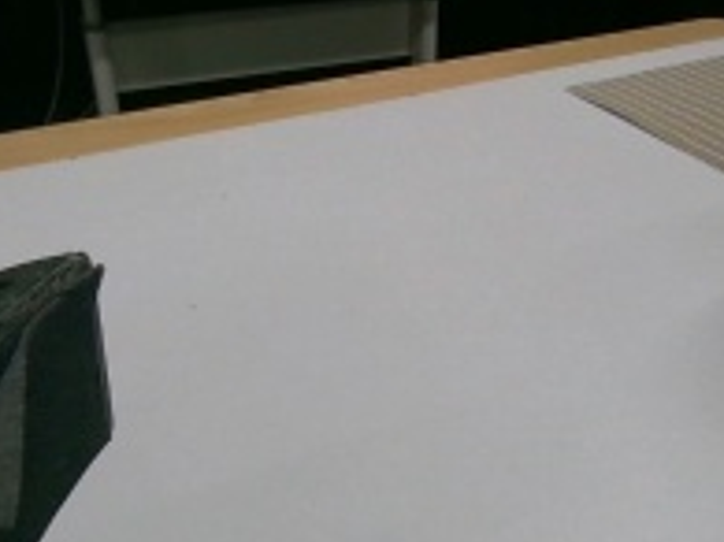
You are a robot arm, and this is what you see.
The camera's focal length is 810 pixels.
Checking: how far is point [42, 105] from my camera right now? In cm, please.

166.4

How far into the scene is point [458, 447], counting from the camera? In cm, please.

24.8

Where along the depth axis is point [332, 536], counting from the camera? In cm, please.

22.1

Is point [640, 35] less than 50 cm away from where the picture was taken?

nope

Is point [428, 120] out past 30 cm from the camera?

yep

